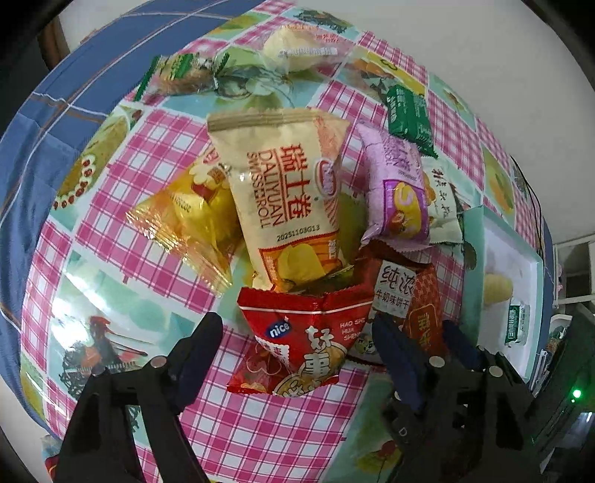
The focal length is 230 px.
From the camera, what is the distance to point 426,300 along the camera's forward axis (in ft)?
0.533

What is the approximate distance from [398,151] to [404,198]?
0.128ft

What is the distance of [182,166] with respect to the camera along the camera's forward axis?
0.449 feet

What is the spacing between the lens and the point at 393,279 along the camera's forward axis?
0.443 ft

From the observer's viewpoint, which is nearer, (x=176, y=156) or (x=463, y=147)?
(x=176, y=156)

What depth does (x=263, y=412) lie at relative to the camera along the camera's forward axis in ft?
0.412

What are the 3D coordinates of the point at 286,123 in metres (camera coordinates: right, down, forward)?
(-0.004, -0.056, 0.086)

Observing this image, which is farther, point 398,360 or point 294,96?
point 294,96

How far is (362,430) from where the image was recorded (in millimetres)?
140

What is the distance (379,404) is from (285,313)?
0.127 metres

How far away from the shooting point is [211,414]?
0.383ft

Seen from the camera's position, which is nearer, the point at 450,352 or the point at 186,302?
the point at 186,302

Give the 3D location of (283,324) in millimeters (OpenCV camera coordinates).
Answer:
(-6, 32, 102)

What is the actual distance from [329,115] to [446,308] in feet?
0.639

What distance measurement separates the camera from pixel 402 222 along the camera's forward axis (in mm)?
141

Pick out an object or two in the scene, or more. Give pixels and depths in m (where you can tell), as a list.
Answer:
- cream Swiss-roll packet [286,201]: 0.095 m
- green-edged clear packet [179,74]
- gold foil packet [186,223]: 0.099 m

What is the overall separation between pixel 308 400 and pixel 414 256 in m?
0.142

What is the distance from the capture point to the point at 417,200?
143 mm
